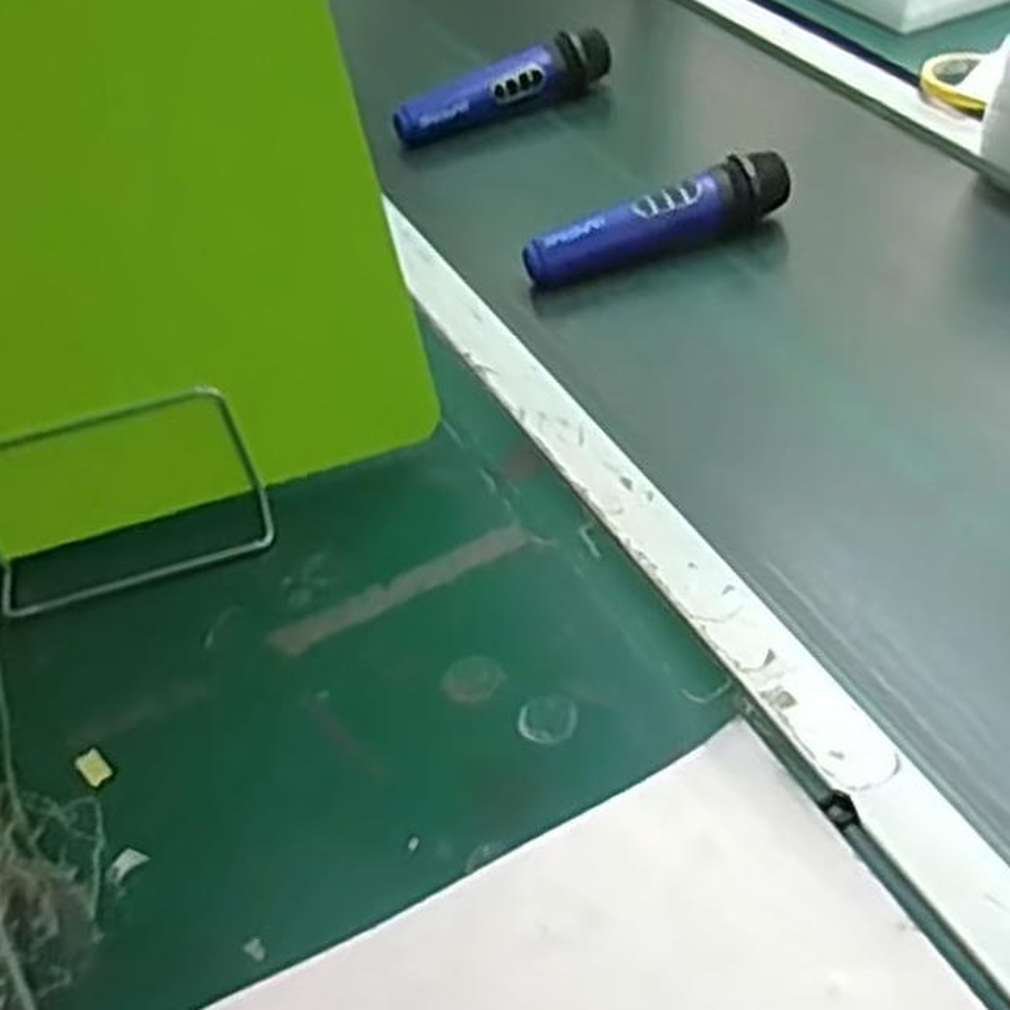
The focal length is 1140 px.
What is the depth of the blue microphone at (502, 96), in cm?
98.8
